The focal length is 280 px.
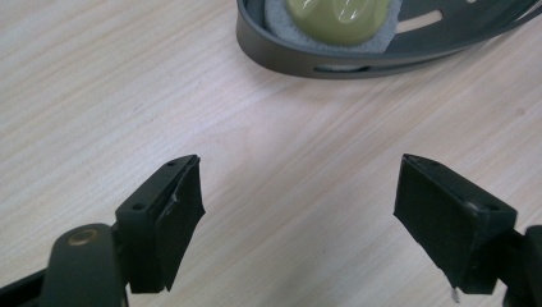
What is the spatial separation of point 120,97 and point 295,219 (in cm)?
13.0

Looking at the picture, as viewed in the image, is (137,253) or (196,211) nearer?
(137,253)

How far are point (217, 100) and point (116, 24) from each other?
7.5cm

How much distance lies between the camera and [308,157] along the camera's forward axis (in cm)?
17.8

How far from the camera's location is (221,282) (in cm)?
17.0

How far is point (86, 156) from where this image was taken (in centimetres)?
16.1

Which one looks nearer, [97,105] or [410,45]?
[97,105]

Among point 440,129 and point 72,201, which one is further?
point 440,129

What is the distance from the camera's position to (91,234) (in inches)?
2.51

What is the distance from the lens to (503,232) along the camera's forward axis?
0.211 ft

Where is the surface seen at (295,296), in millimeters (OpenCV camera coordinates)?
(16, 91, 177)

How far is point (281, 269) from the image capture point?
175mm

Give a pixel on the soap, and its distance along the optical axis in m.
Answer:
[339, 15], 0.141 m

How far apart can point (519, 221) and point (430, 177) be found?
18.1 centimetres

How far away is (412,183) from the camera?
8.9 centimetres

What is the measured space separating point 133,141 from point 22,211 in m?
0.072

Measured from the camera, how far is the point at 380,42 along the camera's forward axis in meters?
0.160

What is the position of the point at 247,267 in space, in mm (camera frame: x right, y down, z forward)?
(-15, 71, 173)
